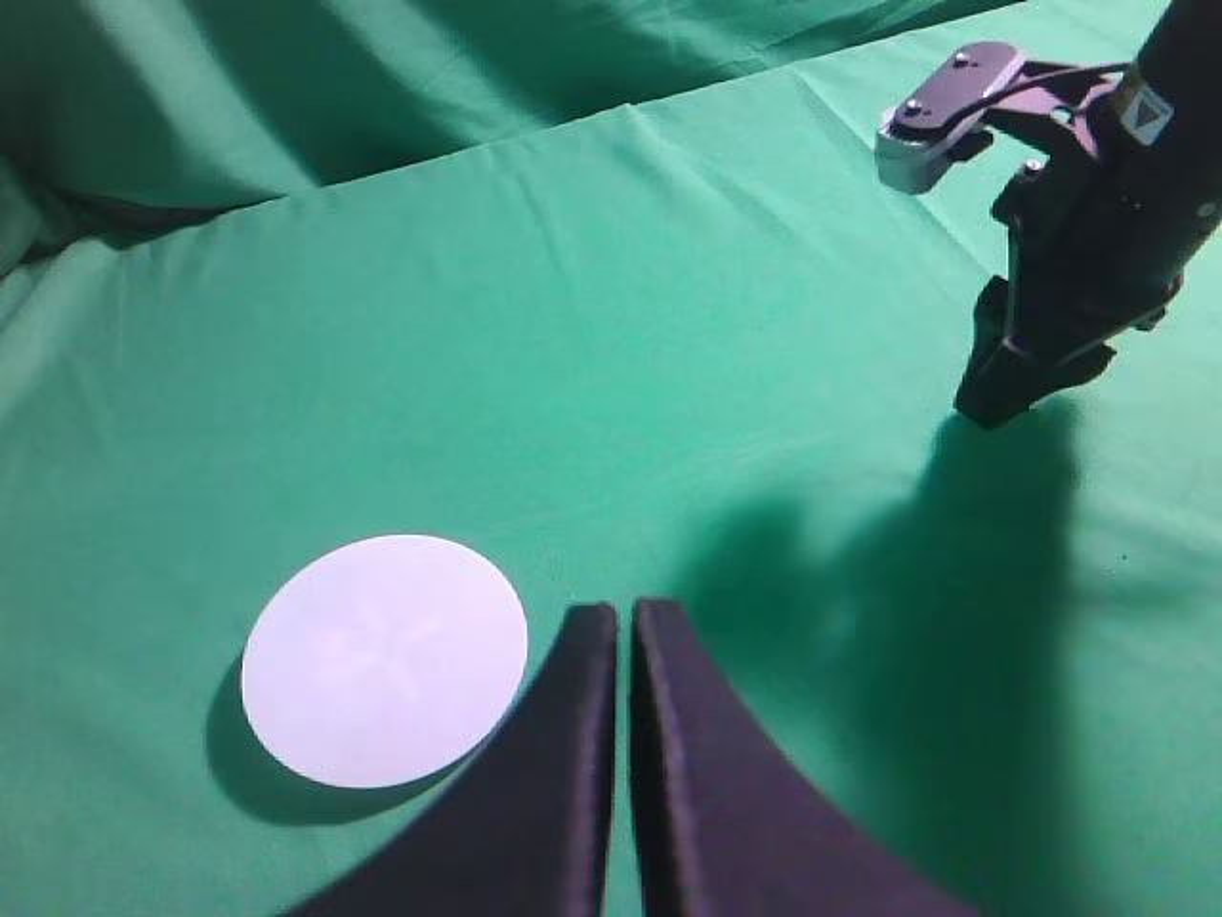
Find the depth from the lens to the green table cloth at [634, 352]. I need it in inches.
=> 20.5 inches
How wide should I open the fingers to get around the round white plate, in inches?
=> 4.7 inches
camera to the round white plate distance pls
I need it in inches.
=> 15.7 inches
